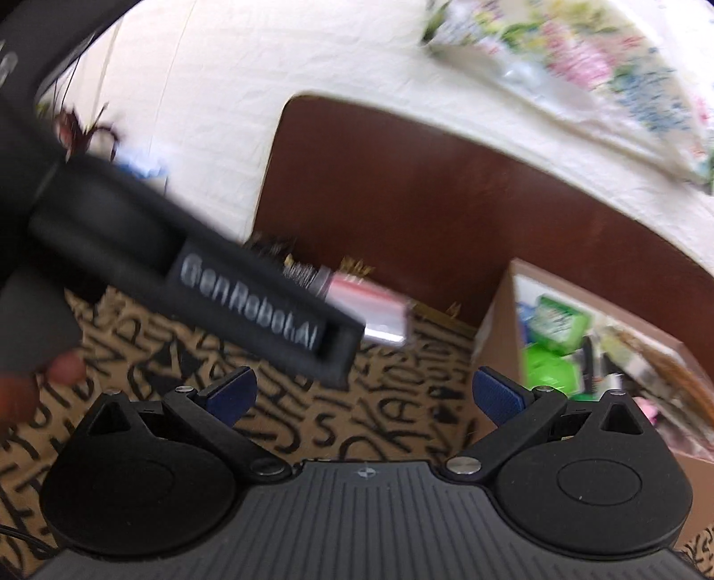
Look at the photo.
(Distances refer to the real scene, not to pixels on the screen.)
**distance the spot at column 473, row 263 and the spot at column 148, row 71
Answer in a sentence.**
I'd say 72.9cm.

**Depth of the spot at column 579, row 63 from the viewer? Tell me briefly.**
26.1cm, roughly.

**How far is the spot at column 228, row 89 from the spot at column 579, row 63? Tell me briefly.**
51.1cm

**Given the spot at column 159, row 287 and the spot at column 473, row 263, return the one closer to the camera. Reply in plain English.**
The spot at column 159, row 287, by the look of it.

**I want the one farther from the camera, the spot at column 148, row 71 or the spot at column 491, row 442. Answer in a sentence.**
The more distant is the spot at column 148, row 71.

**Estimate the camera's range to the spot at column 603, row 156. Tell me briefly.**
31.9cm or so.

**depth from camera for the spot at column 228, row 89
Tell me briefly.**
Somewhere near 44.8cm.

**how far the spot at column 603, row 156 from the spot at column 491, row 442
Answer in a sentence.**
The distance is about 42.6cm.

